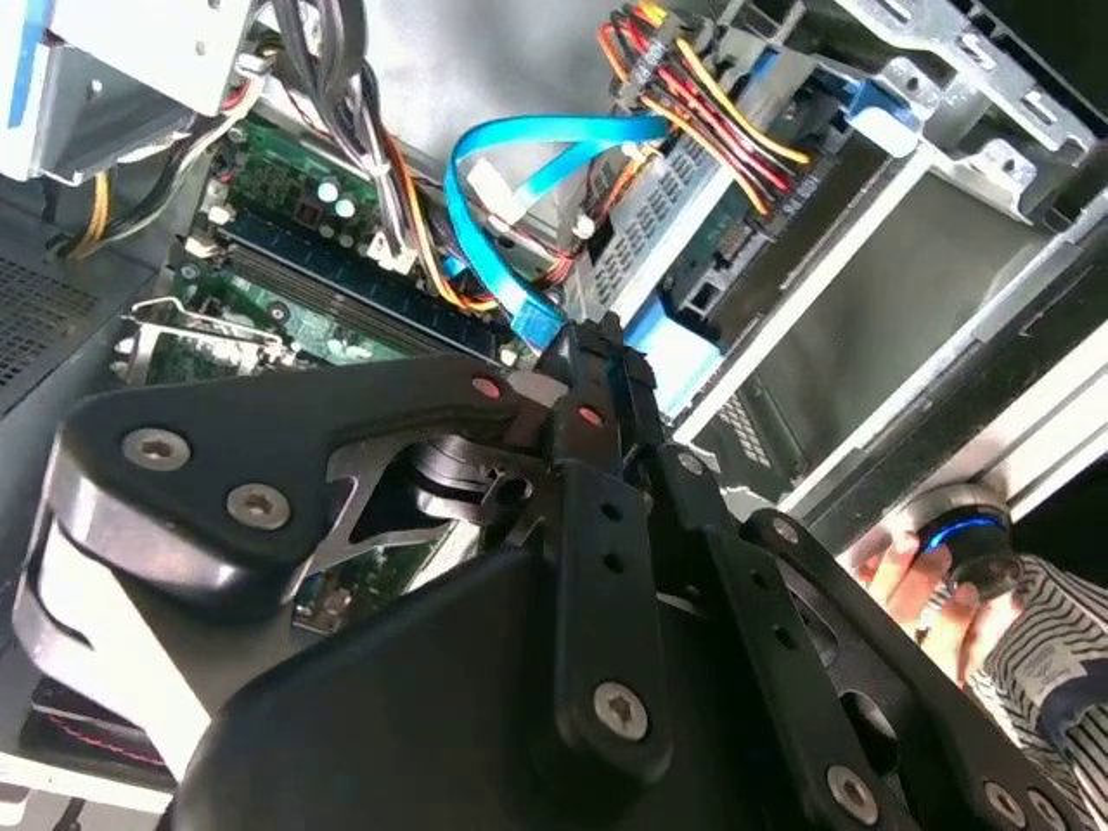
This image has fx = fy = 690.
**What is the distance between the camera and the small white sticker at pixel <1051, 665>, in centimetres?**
67.8

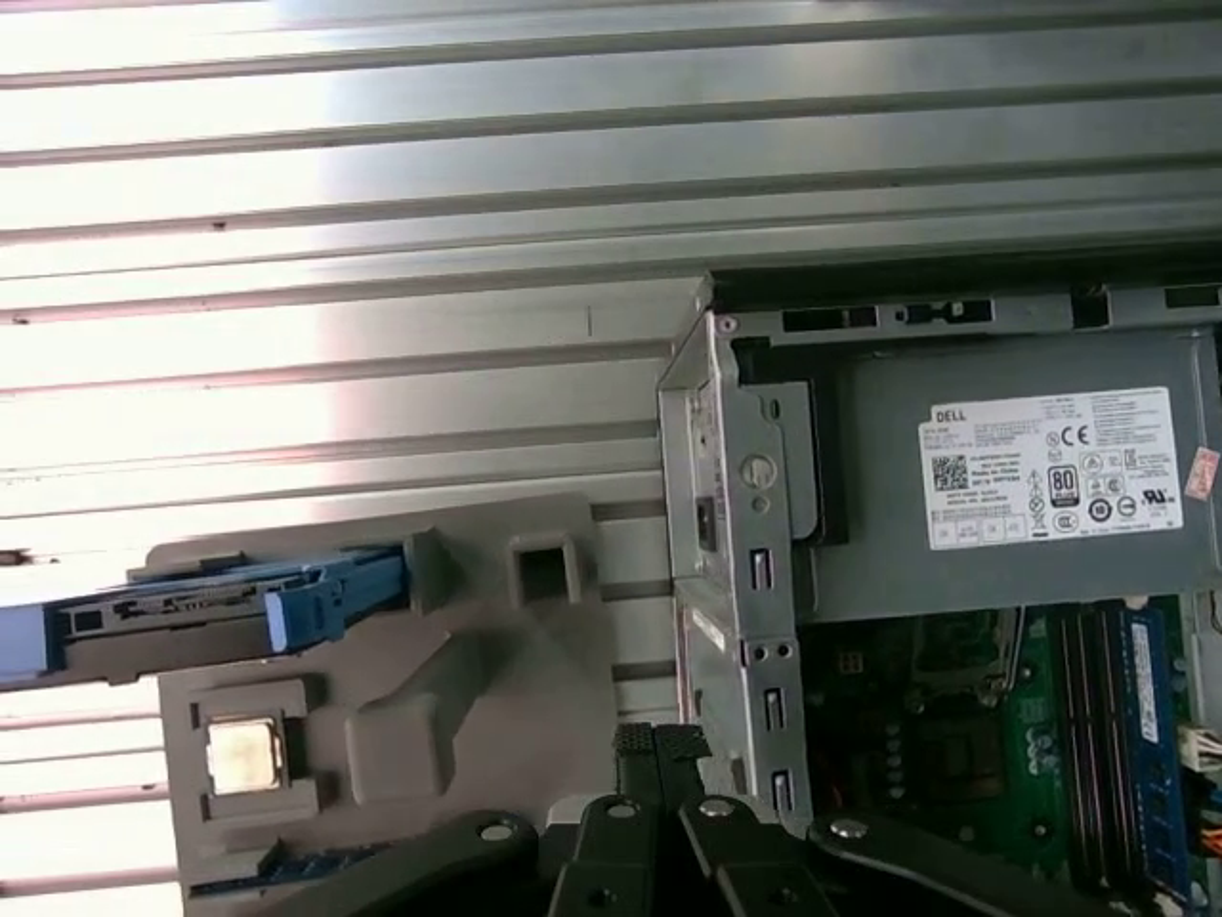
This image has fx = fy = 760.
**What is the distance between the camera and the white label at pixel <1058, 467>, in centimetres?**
22.3

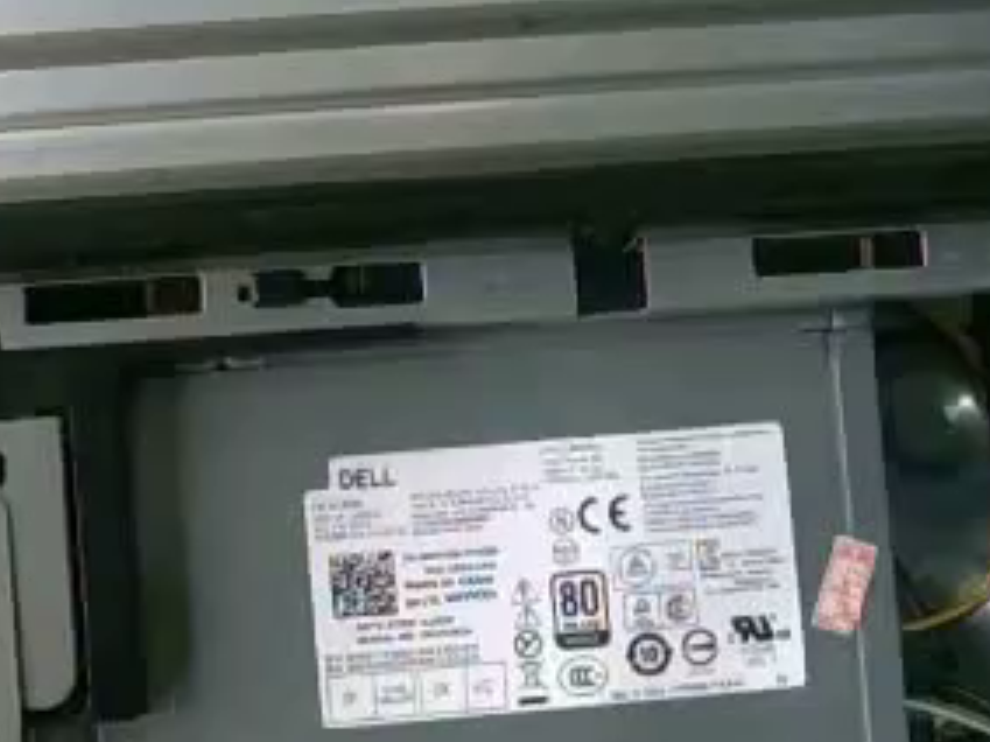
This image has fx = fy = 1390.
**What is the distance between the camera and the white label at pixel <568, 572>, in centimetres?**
22.0

